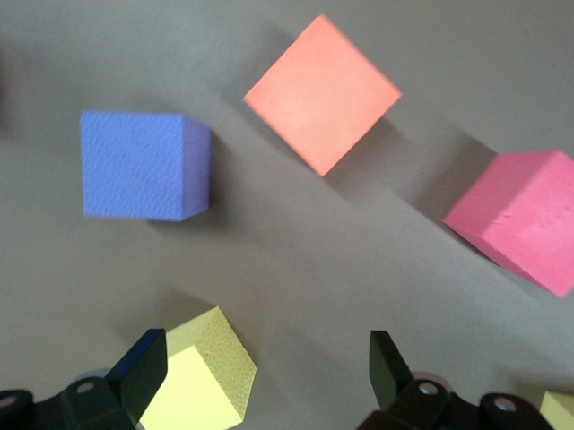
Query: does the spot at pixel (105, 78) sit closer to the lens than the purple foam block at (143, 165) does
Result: no
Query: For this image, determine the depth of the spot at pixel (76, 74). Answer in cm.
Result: about 25.4 centimeters
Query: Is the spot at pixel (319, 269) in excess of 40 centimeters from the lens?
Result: no
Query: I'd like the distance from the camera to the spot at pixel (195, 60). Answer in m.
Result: about 0.248 meters
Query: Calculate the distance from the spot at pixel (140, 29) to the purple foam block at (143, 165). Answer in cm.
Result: about 11.8 centimeters
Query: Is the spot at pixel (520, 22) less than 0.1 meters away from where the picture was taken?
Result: no
